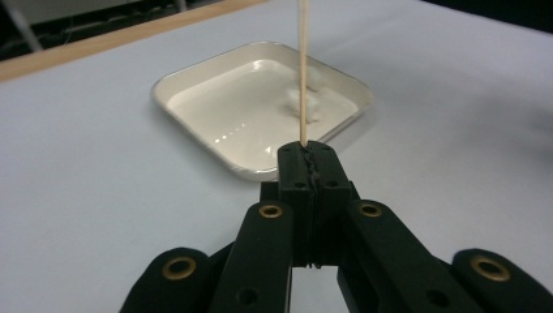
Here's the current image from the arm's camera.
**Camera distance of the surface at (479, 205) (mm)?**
190 mm

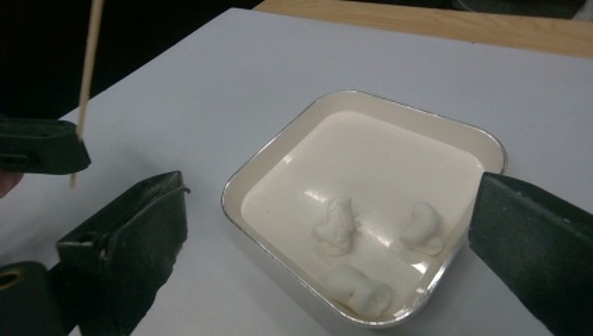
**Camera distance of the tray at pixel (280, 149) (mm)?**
249 mm

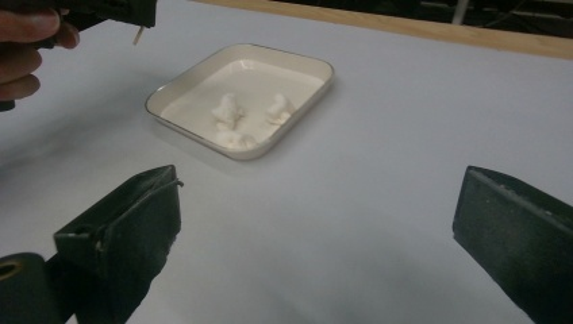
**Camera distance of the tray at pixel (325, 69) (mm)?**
299 mm

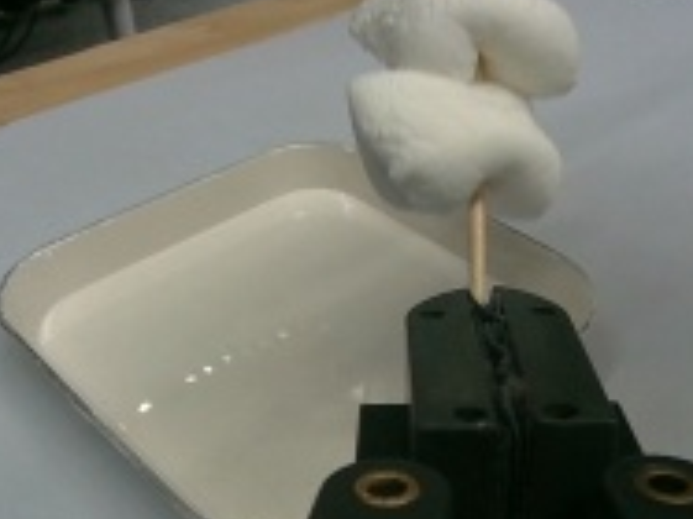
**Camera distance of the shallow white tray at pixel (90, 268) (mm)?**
286 mm

